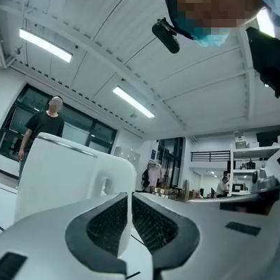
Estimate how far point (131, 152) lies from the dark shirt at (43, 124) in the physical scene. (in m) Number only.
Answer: 2.78
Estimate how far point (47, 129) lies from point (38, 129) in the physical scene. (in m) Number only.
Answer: 0.12
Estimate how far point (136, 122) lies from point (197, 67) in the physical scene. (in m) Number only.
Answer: 2.79
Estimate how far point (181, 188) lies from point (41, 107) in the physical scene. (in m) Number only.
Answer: 8.08
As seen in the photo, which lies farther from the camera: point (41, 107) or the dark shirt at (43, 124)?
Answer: point (41, 107)
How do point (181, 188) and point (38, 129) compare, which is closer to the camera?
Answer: point (38, 129)
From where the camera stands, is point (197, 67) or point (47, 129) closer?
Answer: point (47, 129)
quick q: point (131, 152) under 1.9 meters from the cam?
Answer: nope
